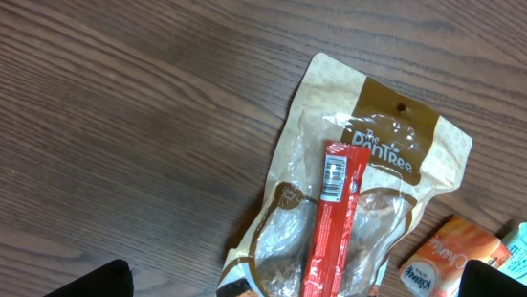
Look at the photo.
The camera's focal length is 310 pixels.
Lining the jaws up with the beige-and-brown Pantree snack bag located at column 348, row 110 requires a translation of 4.3 cm right and 0.8 cm up.
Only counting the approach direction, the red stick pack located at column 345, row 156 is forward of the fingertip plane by 13.1 cm.
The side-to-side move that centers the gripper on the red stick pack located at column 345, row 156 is 3.9 cm right.
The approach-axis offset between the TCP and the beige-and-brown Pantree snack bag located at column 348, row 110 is 15.4 cm.
